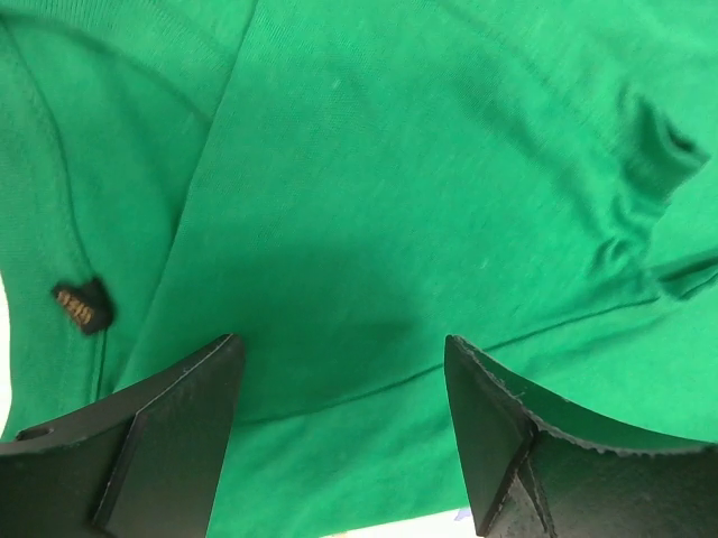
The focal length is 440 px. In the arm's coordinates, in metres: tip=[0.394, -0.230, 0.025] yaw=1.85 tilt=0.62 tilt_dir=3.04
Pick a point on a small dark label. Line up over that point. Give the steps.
Small dark label: pixel (83, 305)
Going straight down, the gripper lands at: (336, 333)
Error right in the image ≈ -0.078 m
Error up in the image ≈ 0.018 m
Image right, in the arm's axes = (cos(yaw), sin(yaw)) = (cos(1.85), sin(1.85)) = (-0.276, 0.961)
Image up, in the arm's axes = (-sin(yaw), cos(yaw)) = (-0.961, -0.276)
Move = error right · image right + error up · image up = -0.078 · (-0.276, 0.961) + 0.018 · (-0.961, -0.276) = (0.004, -0.080) m
Target = tip + move = (0.394, -0.230) + (0.004, -0.080) = (0.398, -0.310) m
Length of the move = √(0.004² + (-0.080)²) = 0.080 m
Lined up before the move (within 0.02 m)? 0.080 ≥ 0.02, so no
